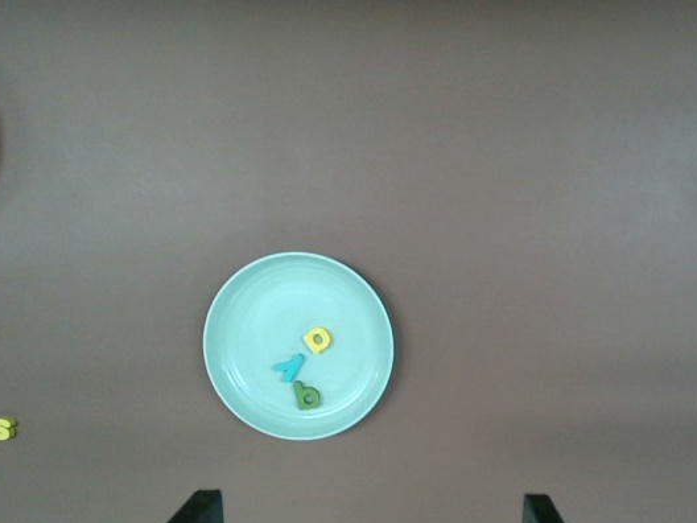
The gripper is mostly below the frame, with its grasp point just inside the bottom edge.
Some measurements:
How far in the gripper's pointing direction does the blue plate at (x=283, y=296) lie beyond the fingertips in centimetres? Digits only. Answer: 38.7
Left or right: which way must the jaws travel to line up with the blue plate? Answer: left
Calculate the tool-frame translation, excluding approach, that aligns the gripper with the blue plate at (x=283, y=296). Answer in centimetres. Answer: 12.1 left, then 3.9 up
